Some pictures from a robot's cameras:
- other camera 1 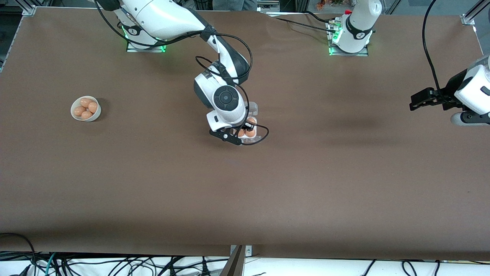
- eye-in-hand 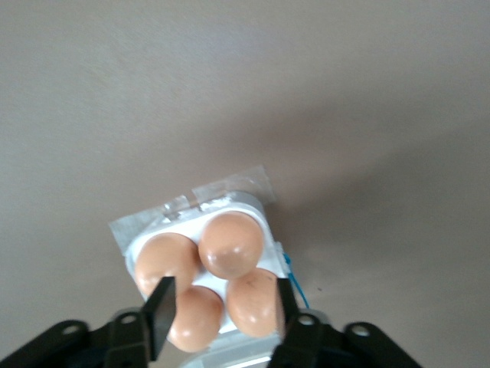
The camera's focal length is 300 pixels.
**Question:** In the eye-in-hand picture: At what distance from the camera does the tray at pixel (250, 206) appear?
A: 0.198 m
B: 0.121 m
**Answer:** A: 0.198 m

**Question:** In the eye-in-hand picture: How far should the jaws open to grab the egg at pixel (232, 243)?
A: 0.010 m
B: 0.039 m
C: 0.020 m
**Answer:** B: 0.039 m

